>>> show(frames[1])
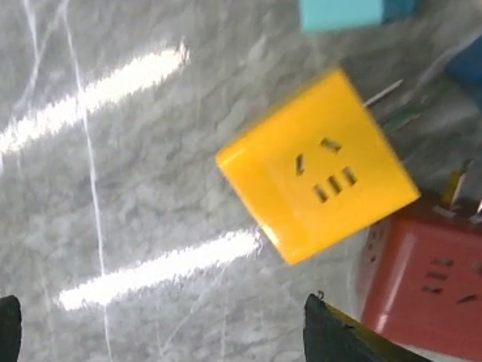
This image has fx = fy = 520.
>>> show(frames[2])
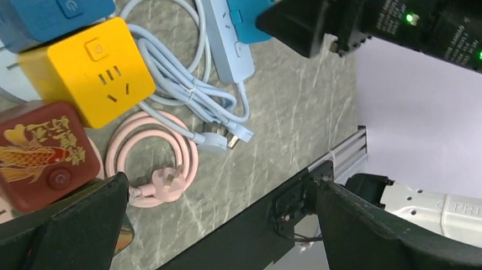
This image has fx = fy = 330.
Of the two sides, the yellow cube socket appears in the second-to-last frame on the right.
